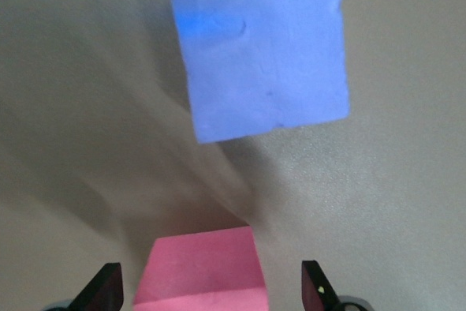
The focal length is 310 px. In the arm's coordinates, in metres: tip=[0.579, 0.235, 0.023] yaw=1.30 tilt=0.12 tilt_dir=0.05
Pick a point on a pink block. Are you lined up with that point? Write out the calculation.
Pink block: at (204, 286)
Going straight down, the gripper lands at: (212, 265)
Error right in the image ≈ -0.003 m
Error up in the image ≈ 0.006 m, ignoring height (the point only appears below the landing spot because of the viewpoint)
Image right, in the arm's axes = (cos(yaw), sin(yaw)) = (cos(1.30), sin(1.30)) = (0.267, 0.964)
Image up, in the arm's axes = (-sin(yaw), cos(yaw)) = (-0.964, 0.267)
Move = error right * image right + error up * image up = -0.003 * (0.267, 0.964) + 0.006 * (-0.964, 0.267) = (-0.007, -0.001) m
Goal = tip + move = (0.579, 0.235) + (-0.007, -0.001) = (0.572, 0.234) m
Distance to move = sqrt((-0.007)^2 + (-0.001)^2) = 0.007 m
Lined up (within 0.02 m)? 0.007 < 0.02, so yes
